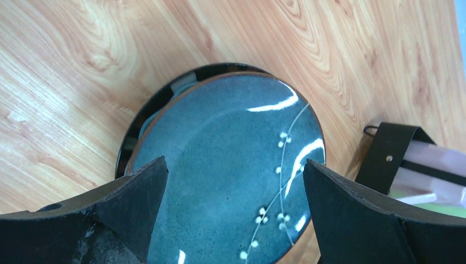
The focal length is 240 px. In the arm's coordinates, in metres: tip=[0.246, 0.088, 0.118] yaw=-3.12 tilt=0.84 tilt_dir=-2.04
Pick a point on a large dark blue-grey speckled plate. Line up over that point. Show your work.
Large dark blue-grey speckled plate: pixel (235, 132)
Where the gripper would land: (198, 141)
Offset right in the picture ≈ 0.037 m
Offset up in the picture ≈ 0.005 m
Picture right, in the arm's axes = (cos(yaw), sin(yaw)) = (cos(-3.12), sin(-3.12)) = (-1.000, -0.022)
Picture up, in the arm's axes = (-sin(yaw), cos(yaw)) = (0.022, -1.000)
Move = offset right × picture right + offset up × picture up = 0.037 × (-1.000, -0.022) + 0.005 × (0.022, -1.000) = (-0.037, -0.006) m
New position = tip + move = (0.246, 0.088) + (-0.037, -0.006) = (0.209, 0.082) m
Distance to move = √((-0.037)² + (-0.006)²) = 0.037 m
Lined up already (within 0.02 m)? 0.037 ≥ 0.02, so no
